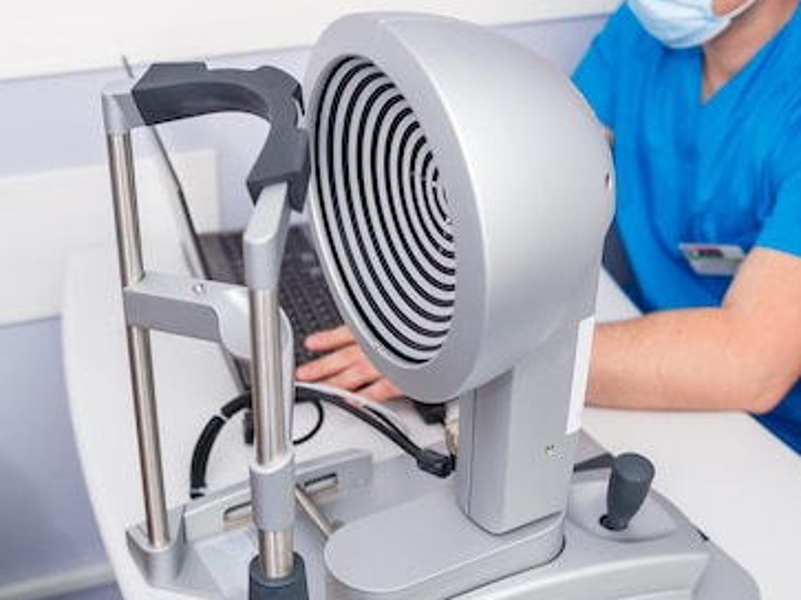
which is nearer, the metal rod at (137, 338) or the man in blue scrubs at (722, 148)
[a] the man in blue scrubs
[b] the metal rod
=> [b] the metal rod
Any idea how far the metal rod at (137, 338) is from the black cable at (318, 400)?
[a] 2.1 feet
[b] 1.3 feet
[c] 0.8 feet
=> [b] 1.3 feet
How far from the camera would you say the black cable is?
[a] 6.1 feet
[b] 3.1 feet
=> [a] 6.1 feet
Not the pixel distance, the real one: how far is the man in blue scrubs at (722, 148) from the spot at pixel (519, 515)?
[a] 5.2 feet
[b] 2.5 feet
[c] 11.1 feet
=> [b] 2.5 feet
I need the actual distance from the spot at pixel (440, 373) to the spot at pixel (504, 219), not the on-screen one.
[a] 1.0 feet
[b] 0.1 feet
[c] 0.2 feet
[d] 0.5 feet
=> [d] 0.5 feet
